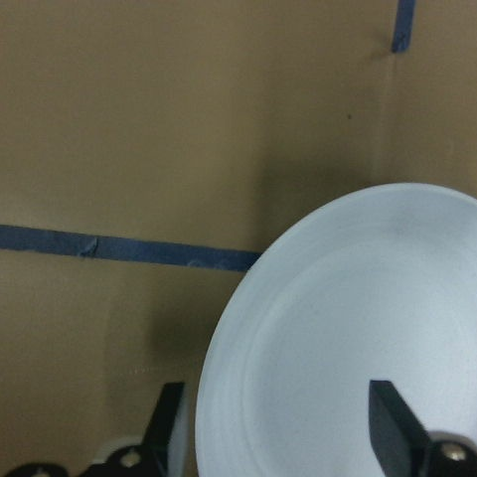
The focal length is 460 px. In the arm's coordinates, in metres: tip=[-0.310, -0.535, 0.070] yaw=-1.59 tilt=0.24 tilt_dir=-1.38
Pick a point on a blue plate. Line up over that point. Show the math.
Blue plate: at (246, 327)
Where the gripper would land: (240, 358)
Gap right in the image ≈ 0.003 m
Gap up in the image ≈ 0.015 m
Image right, in the arm's axes = (cos(yaw), sin(yaw)) = (cos(-1.59), sin(-1.59)) = (-0.019, -1.000)
Image up, in the arm's axes = (-sin(yaw), cos(yaw)) = (1.000, -0.019)
Move = gap right · image right + gap up · image up = 0.003 · (-0.019, -1.000) + 0.015 · (1.000, -0.019) = (0.015, -0.003) m
New position = tip + move = (-0.310, -0.535) + (0.015, -0.003) = (-0.295, -0.538) m
Length of the move = √(0.015² + (-0.003)²) = 0.015 m
Lined up before the move (within 0.02 m)? 0.015 < 0.02, so yes
